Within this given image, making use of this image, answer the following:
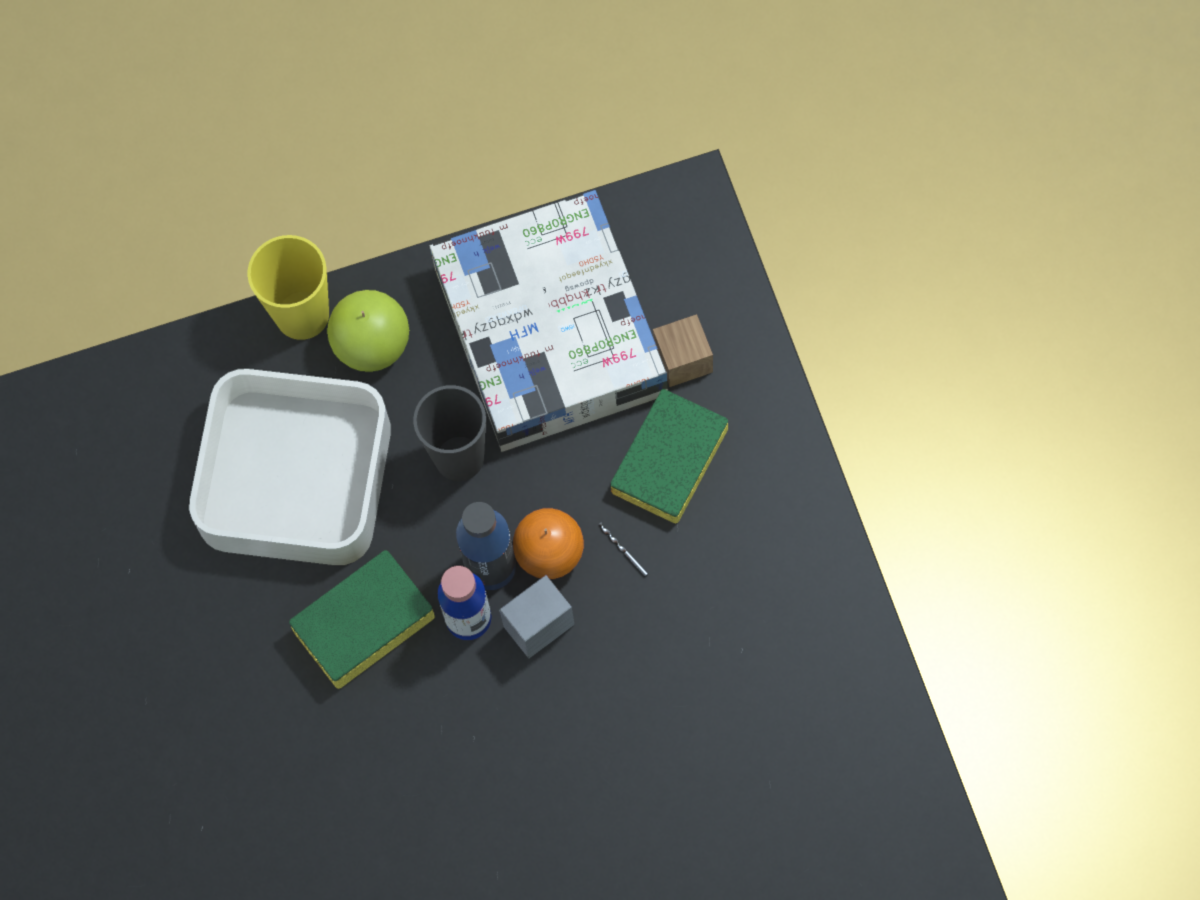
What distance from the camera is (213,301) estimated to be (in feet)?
11.46

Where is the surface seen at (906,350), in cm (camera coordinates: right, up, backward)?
(37.5, 12.2, -343.3)

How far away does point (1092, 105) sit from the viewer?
3539 millimetres

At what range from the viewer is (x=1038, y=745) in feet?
10.68

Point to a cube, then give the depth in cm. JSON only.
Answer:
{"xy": [683, 350], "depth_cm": 268.0}

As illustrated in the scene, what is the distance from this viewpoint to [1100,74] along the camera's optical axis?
11.658 ft

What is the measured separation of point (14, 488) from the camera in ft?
8.88

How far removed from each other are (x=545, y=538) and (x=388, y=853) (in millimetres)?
323

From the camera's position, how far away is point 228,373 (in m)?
2.69

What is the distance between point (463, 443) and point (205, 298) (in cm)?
89.3

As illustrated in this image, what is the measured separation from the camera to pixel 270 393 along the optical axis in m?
2.73

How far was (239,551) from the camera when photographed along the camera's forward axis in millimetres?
2668

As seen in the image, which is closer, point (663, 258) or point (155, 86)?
point (663, 258)

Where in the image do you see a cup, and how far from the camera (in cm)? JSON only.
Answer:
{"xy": [452, 430], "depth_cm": 268.9}

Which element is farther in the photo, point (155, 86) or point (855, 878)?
point (155, 86)

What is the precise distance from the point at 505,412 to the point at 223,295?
940 millimetres

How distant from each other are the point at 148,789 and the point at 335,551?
11.00 inches

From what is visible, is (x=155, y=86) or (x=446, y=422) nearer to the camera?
(x=446, y=422)

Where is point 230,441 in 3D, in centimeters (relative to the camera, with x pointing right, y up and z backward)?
(-35.7, 0.8, -271.2)
